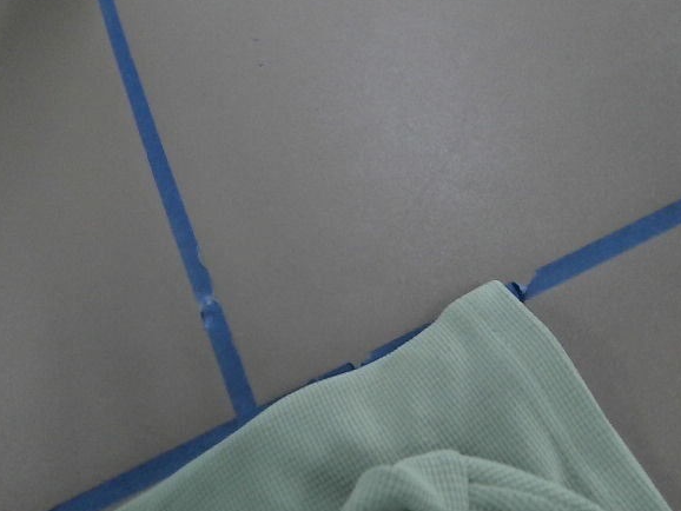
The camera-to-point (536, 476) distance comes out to 20 centimeters.
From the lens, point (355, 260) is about 25 centimeters away.
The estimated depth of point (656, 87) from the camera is 27 centimeters.
